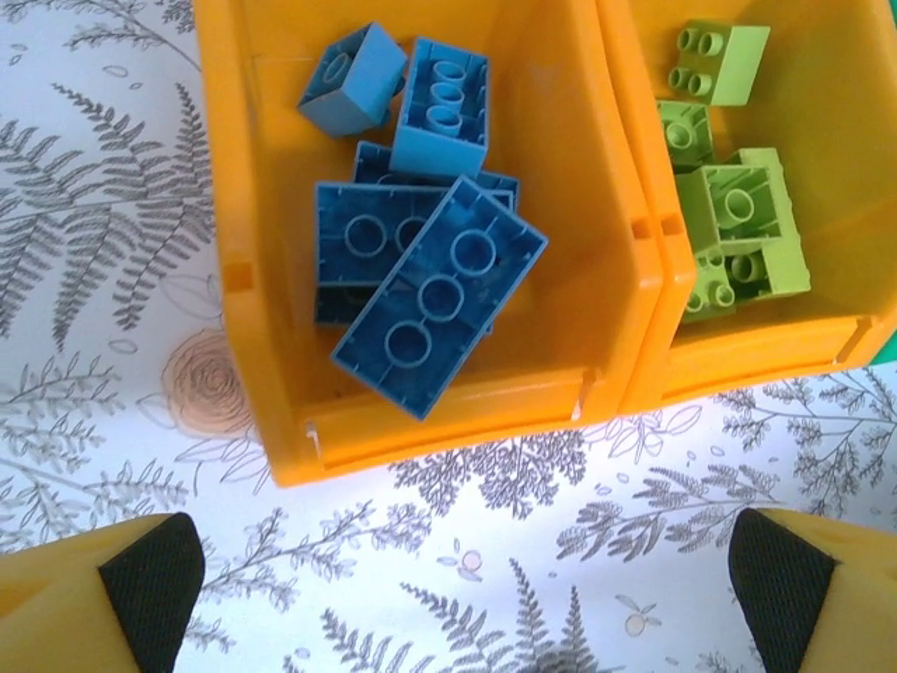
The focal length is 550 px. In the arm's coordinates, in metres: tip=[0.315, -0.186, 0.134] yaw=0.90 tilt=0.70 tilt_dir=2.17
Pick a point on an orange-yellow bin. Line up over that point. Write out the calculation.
Orange-yellow bin: at (449, 422)
Going straight down, the gripper lands at: (387, 493)
Offset right in the picture ≈ 0.016 m
Offset up in the picture ≈ 0.024 m
Picture right, in the arm's axes = (cos(yaw), sin(yaw)) = (cos(0.90), sin(0.90)) = (0.622, 0.783)
Picture up, in the arm's axes = (-sin(yaw), cos(yaw)) = (-0.783, 0.622)
Move = offset right × picture right + offset up × picture up = 0.016 × (0.622, 0.783) + 0.024 × (-0.783, 0.622) = (-0.009, 0.027) m
New position = tip + move = (0.315, -0.186) + (-0.009, 0.027) = (0.306, -0.159) m
Length of the move = √((-0.009)² + 0.027²) = 0.028 m
Lined up to begin with (within 0.02 m)? 0.028 ≥ 0.02, so no
